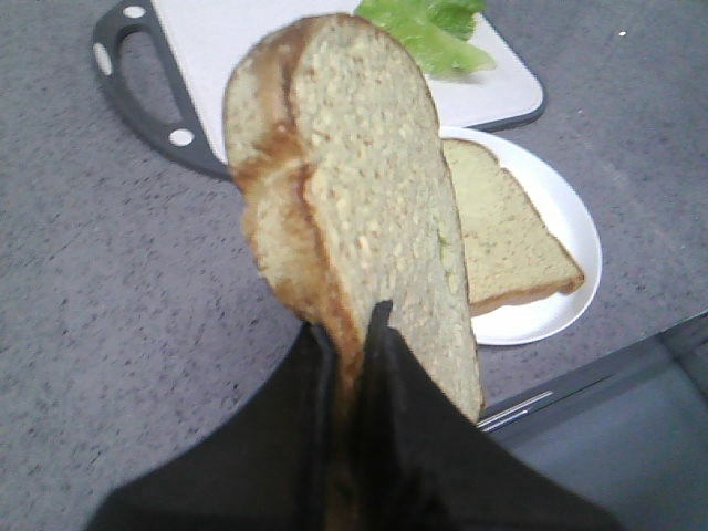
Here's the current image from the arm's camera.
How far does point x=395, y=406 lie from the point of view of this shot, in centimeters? approximately 8.4 centimeters
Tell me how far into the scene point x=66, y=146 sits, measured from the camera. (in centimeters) approximately 37.9 centimeters
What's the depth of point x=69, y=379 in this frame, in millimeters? approximately 294 millimeters
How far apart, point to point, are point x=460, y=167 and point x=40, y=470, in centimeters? approximately 31.5 centimeters
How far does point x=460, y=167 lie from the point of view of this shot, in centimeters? approximately 39.9 centimeters
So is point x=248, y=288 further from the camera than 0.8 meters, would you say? nope
